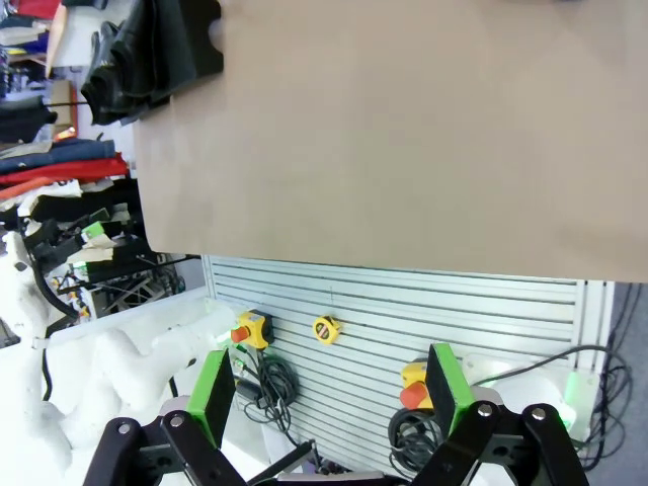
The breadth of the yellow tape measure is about 60 mm.
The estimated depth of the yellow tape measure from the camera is 775 mm.
